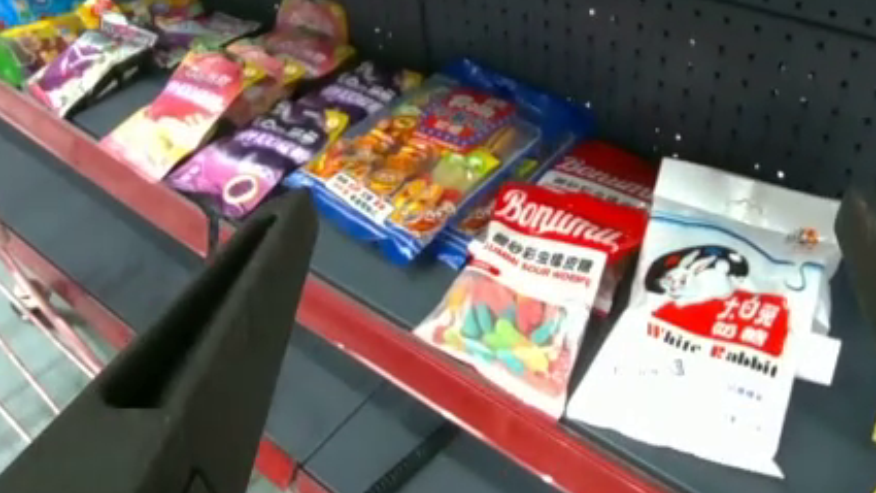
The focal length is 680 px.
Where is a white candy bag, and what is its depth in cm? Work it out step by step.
Position in the image: (714, 341)
Edge pixels: (633, 288), (838, 352)
Size in pixels = √((838 - 633)² + (352 - 288)²) = 215 px
Actual size ≈ 14.4 cm
Distance from the camera = focal length · actual size / size in pixels = 680 · 14.4 / 215 = 45.5 cm
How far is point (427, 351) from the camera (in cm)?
50.7
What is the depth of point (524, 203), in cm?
55.4
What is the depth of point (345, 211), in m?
0.573
